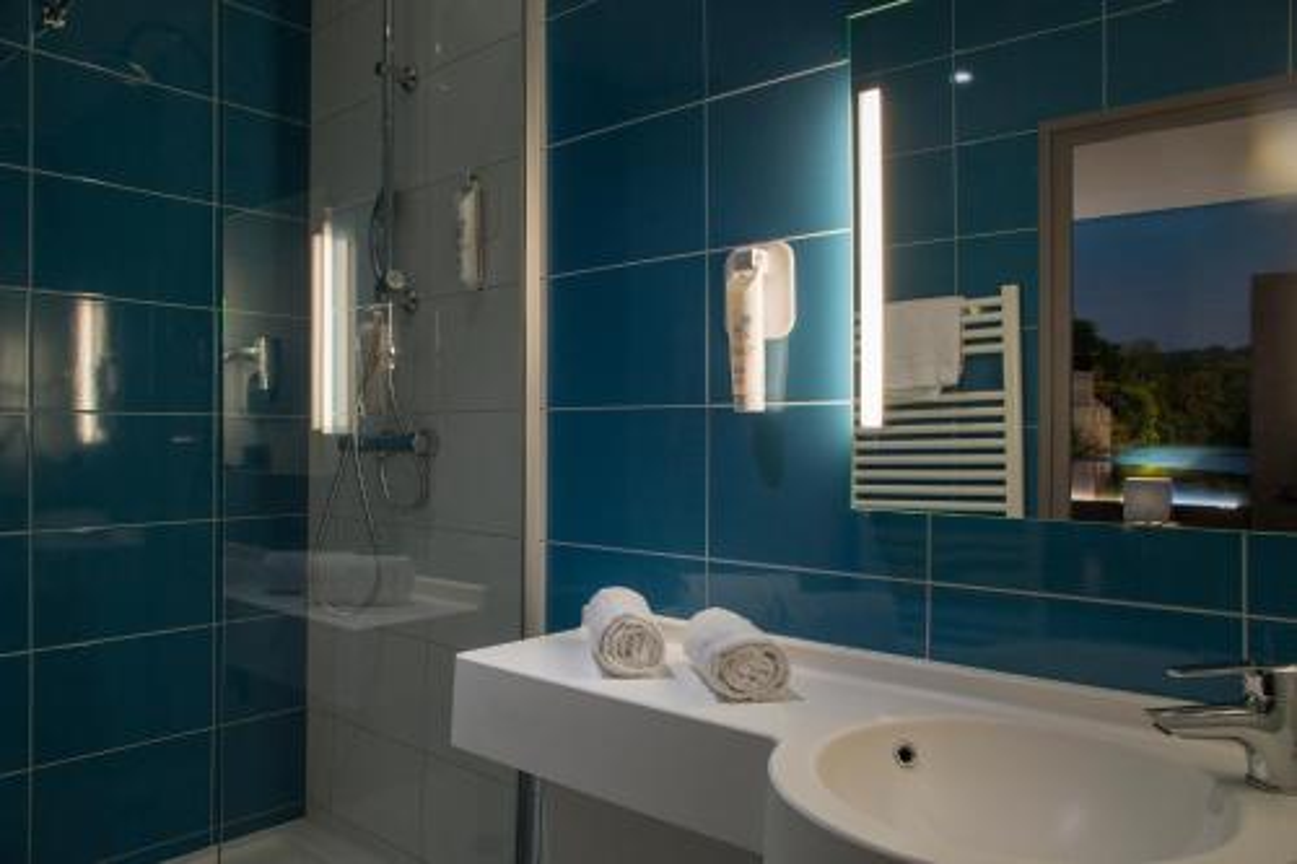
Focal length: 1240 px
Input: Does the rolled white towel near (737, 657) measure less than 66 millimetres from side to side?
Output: nope
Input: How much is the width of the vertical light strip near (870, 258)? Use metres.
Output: 0.034 metres
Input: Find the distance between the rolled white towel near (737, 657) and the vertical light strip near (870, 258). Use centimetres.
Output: 54.4 centimetres
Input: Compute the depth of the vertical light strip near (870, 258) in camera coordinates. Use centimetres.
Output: 162.1 centimetres
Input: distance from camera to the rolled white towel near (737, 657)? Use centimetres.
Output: 151.0 centimetres
